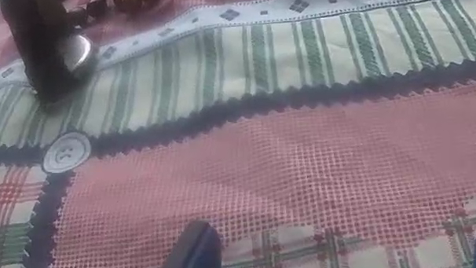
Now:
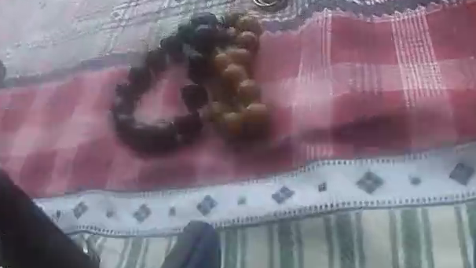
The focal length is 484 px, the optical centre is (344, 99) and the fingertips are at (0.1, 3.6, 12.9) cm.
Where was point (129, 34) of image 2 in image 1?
out of view
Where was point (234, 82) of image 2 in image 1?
out of view
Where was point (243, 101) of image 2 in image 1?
out of view
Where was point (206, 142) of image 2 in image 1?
[111, 18]
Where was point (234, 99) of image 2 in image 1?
out of view
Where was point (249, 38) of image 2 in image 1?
out of view
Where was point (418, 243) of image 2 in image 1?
[262, 41]
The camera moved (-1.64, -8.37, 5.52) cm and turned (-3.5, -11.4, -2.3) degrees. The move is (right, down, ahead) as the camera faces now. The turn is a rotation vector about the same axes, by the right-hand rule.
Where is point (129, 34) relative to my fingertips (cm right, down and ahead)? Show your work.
Match in image 1: out of view, so can't triangulate
Depth ≈ 28.0 cm
Right of the camera ≈ -13.5 cm
Down from the camera ≈ -4.1 cm
Offset = (right, down, depth) − fingertips = (-13.5, -4.1, 28.0) − (0.1, 3.6, 12.9) = (-13.6, -7.7, 15.1) cm
Would closing now pinch that exact spot? no
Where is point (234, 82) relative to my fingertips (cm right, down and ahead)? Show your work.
Match in image 1: out of view, so can't triangulate
Depth ≈ 20.3 cm
Right of the camera = (x − centre x) × depth / focal length = (234 − 344) × 20.3 / 484 = -4.6 cm
Down from the camera = (y − centre y) × depth / focal length = (82 − 99) × 20.3 / 484 = -0.7 cm
Offset = (right, down, depth) − fingertips = (-4.6, -0.7, 20.3) − (0.1, 3.6, 12.9) = (-4.7, -4.3, 7.4) cm
Would closing now pinch that exact spot? no
